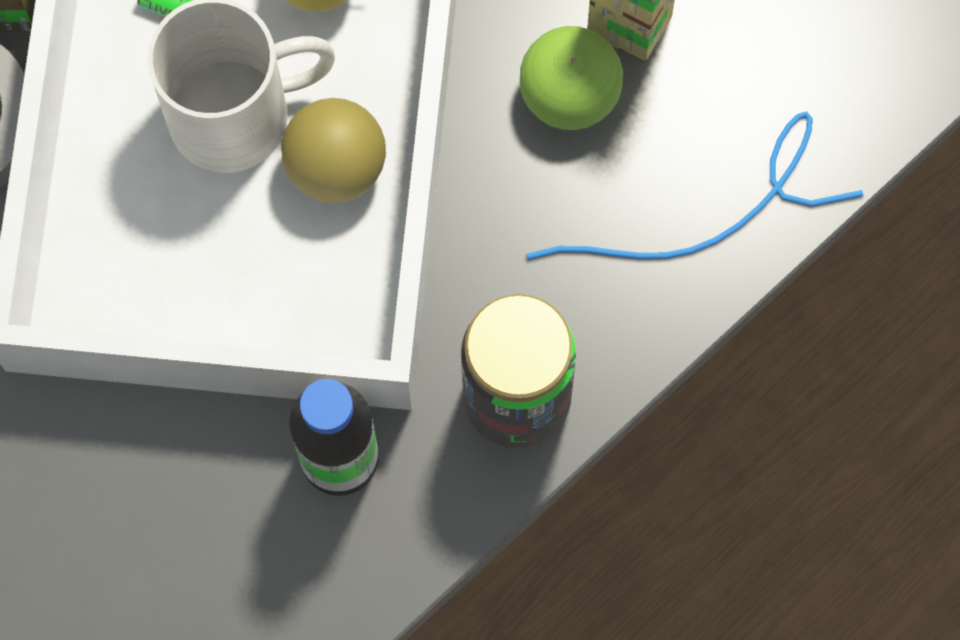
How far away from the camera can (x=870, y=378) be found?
9.023 ft

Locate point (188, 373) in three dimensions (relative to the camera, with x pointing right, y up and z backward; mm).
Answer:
(-181, -33, -1779)

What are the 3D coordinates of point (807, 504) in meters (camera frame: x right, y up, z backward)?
(0.311, -0.175, -2.719)

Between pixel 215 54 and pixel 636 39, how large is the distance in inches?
10.72

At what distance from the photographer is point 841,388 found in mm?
2748

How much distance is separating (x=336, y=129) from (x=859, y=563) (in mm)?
1075

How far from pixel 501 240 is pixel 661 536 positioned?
91.8 cm

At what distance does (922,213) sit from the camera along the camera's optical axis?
9.162ft

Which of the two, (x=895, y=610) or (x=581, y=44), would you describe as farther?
(x=895, y=610)

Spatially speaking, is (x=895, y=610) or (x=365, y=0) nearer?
(x=365, y=0)

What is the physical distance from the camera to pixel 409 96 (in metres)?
1.87

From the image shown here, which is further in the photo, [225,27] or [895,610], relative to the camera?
[895,610]

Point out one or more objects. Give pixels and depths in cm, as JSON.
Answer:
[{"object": "jar", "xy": [518, 371], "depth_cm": 168.5}, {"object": "mug", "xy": [221, 77], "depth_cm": 186.6}]

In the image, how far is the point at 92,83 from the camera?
6.136 ft

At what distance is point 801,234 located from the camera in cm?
184.4

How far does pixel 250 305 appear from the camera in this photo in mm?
1831

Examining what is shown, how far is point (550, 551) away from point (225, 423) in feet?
3.07

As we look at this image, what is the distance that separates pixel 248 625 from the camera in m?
1.78
